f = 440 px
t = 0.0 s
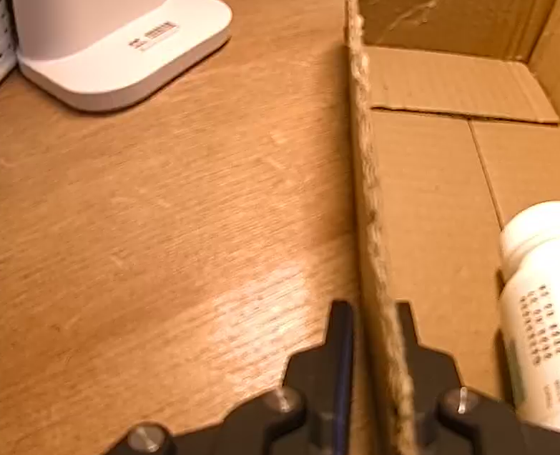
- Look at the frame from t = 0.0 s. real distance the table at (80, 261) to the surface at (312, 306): 3.2 in
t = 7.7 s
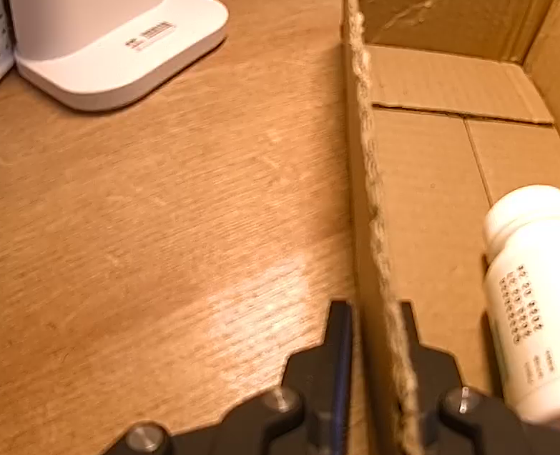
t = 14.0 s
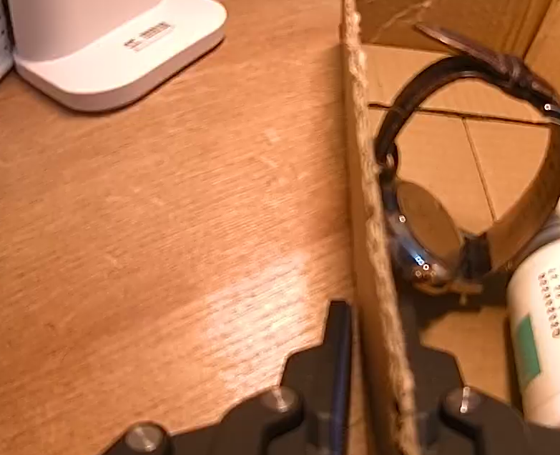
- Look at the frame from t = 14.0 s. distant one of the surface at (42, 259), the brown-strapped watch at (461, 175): The brown-strapped watch at (461, 175)
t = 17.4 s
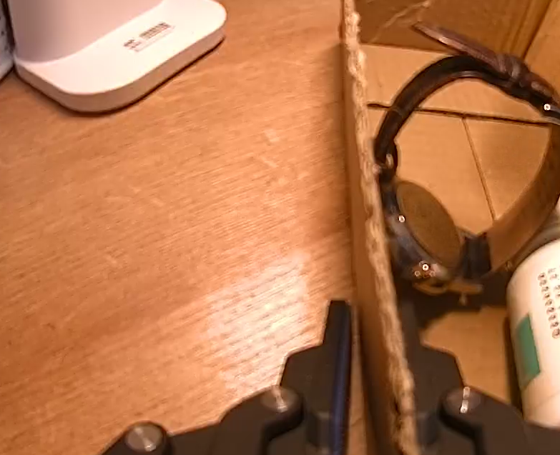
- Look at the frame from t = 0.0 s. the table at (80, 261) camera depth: 5.5 in
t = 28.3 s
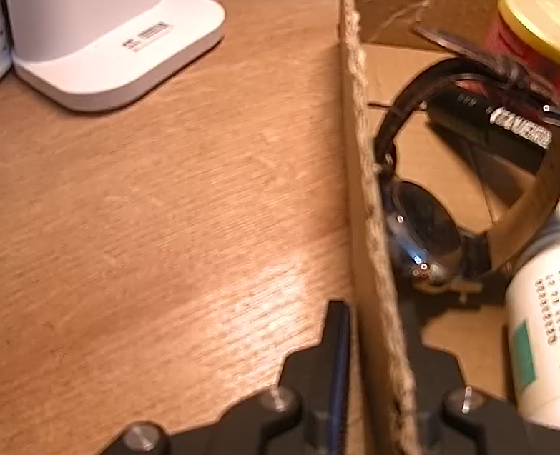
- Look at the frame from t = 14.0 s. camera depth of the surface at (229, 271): 5.6 in
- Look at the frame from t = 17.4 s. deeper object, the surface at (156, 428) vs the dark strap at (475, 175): The dark strap at (475, 175)
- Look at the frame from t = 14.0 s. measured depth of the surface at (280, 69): 8.2 in
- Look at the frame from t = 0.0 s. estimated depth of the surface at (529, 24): 7.7 in
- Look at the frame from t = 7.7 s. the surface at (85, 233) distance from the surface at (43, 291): 1.0 in
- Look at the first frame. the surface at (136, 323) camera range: 5.1 in
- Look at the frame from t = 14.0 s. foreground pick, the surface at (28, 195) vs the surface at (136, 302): The surface at (136, 302)
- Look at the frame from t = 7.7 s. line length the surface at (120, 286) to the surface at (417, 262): 3.9 in
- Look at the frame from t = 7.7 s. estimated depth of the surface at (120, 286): 5.4 in
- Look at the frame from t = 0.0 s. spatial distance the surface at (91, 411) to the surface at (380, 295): 3.6 in
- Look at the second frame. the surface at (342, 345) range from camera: 3.8 in
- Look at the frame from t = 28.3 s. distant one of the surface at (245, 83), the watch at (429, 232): The surface at (245, 83)
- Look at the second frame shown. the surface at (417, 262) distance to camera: 5.7 in
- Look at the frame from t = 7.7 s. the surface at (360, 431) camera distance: 4.5 in
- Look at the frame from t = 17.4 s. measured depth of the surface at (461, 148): 7.0 in
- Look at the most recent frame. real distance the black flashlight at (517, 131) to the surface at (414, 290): 2.7 in
